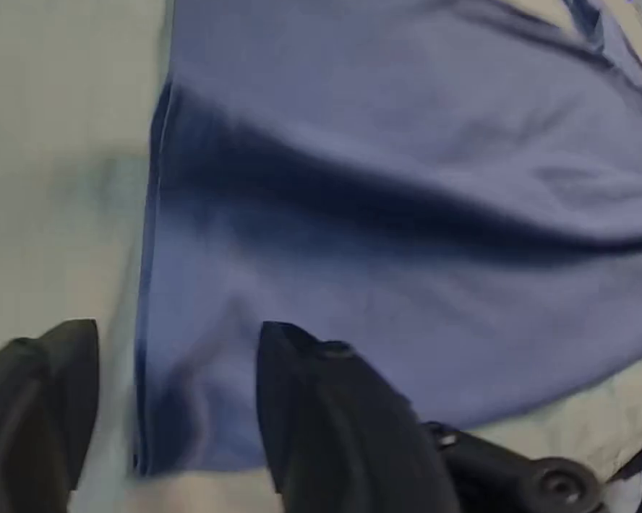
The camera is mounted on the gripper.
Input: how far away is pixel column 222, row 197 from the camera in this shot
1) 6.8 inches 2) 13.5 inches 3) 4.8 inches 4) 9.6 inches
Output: 1) 6.8 inches
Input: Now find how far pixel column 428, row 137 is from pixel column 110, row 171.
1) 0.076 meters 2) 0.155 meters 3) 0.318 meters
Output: 2) 0.155 meters
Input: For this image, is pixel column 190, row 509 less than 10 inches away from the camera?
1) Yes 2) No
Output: 1) Yes
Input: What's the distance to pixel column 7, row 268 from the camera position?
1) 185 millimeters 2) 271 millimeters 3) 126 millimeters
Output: 3) 126 millimeters
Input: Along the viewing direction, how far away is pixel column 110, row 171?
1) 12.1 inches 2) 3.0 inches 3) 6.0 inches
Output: 3) 6.0 inches
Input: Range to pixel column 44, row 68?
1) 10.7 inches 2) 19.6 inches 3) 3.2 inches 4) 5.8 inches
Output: 4) 5.8 inches
